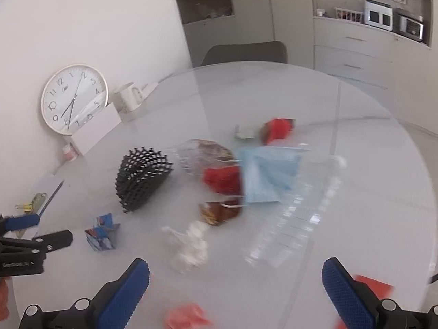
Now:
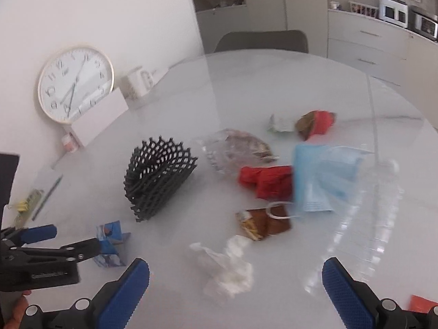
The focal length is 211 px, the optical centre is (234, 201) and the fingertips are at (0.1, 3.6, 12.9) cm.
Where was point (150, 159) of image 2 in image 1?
[136, 165]
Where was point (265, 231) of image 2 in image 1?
[220, 217]
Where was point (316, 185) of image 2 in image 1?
[265, 181]
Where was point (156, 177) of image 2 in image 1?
[140, 179]
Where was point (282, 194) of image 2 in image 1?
[236, 189]
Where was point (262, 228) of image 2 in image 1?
[218, 215]
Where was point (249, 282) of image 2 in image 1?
[203, 255]
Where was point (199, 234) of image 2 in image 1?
[170, 221]
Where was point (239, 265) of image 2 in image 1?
[196, 241]
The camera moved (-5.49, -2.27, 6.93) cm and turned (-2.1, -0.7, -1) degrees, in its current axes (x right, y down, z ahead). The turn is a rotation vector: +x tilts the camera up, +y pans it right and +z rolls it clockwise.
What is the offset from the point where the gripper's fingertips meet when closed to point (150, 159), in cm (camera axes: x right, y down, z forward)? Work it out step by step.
Match in image 1: (136, 165)
Lens distortion: too large to triangulate
Depth by eye ≈ 28.6 cm
Right of the camera ≈ -12.3 cm
Down from the camera ≈ -6.1 cm
Offset = (right, down, depth) - fingertips = (-12.3, -6.1, 28.6) - (0.1, 3.6, 12.9) = (-12.4, -9.7, 15.7) cm
Between the fingers? no
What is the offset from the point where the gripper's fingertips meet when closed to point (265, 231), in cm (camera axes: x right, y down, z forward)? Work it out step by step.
Match in image 1: (220, 217)
Lens distortion: small
With the camera's turn undone = (220, 217) rotated by (2.1, 0.7, 1) degrees = (222, 209)
Parallax in x = 222 - 265 = -43 px
Pixels from centre = 222 - 234 = -12 px
Depth = (focal length · move right - pixels from centre · move ahead) / parallax = (211 · (-5.49) - (-12) · 6.93) / (-43) = (-1158.39 - (-83.16)) / (-43) = -1075.23 / (-43) = 25.0 cm
Right of the camera = (x - centre x) · depth / focal length = (265 - 234) · 25.0 / 211 = 3.7 cm
Down from the camera = (y - centre y) · depth / focal length = (231 - 201) · 25.0 / 211 = 3.6 cm
Offset = (right, down, depth) - fingertips = (3.7, 3.6, 25.0) - (0.1, 3.6, 12.9) = (3.6, 0.0, 12.1) cm
Between the fingers? no
